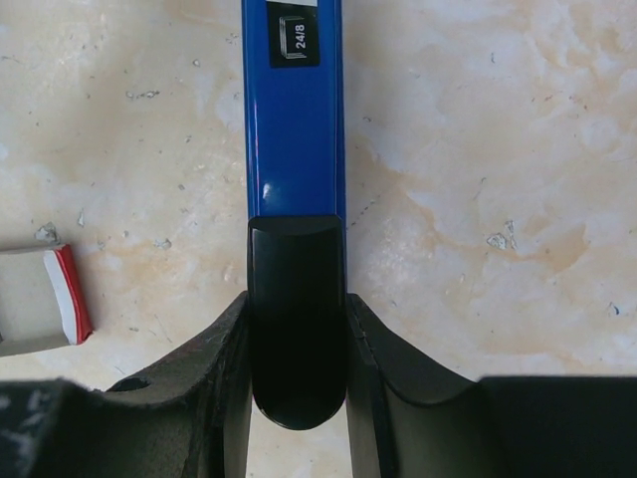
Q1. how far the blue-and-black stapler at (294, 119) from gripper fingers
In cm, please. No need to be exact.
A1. 6cm

